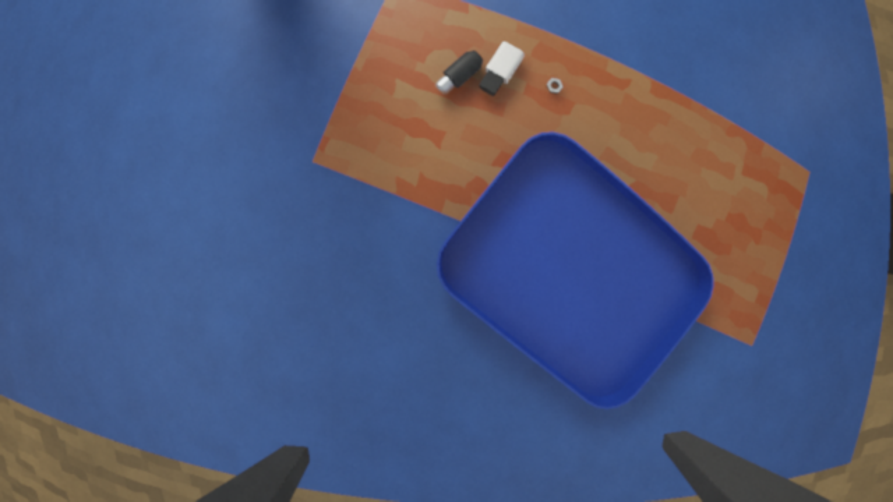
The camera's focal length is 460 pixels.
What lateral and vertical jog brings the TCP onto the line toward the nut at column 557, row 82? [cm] 8.6 centimetres to the right; 18.7 centimetres up
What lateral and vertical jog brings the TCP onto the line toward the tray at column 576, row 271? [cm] 10.3 centimetres to the right; 1.3 centimetres up
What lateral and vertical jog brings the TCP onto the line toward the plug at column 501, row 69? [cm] 3.3 centimetres to the right; 19.6 centimetres up
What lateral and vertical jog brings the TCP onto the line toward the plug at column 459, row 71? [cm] 0.5 centimetres to the left; 19.2 centimetres up
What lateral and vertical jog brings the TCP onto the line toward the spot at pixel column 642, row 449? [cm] 18.8 centimetres to the right; 17.6 centimetres down
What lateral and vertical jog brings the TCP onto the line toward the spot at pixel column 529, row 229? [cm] 5.8 centimetres to the right; 5.1 centimetres up
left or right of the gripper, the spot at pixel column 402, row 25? left
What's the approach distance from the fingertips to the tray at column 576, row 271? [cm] 28.5 centimetres
